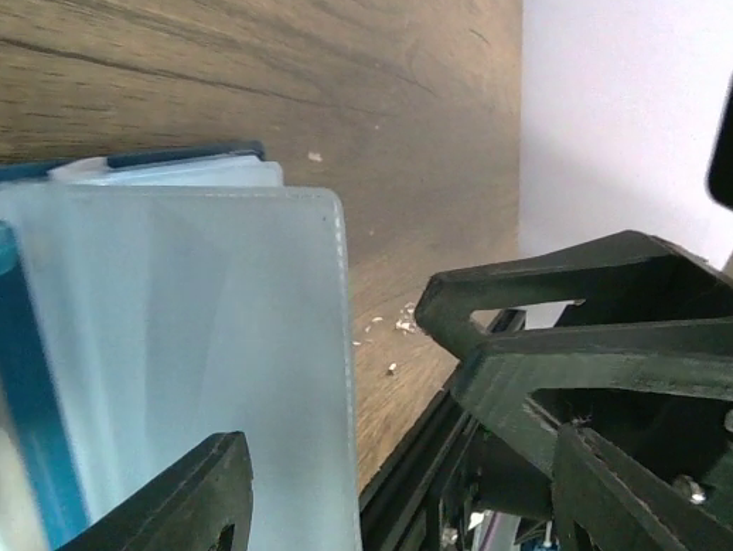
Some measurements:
[request] At what distance from the camera does the surface at [732, 378] appear (millimetres)? Leave out the unit.
[reply] 112
[request] distance from camera to the surface at [77, 407] (millimetres)? Leave out the unit.
[reply] 108
[request] How far is the surface at [258, 63] to the surface at [167, 214] (millimetres)? Leave out the unit.
[reply] 96
[request] How far back from the lens is the surface at [258, 63] (millimetres)? Leave out the unit.
[reply] 173
[request] camera to the surface at [167, 214] distance pls
Use millimetres. Leave out the unit.
[reply] 94
[request] Estimate how far from the lens the surface at [644, 23] is. Use millimetres. Leave out the unit.
[reply] 594
[request] Farther one, the surface at [43, 327] or the surface at [287, 102]?
[reply] surface at [287, 102]
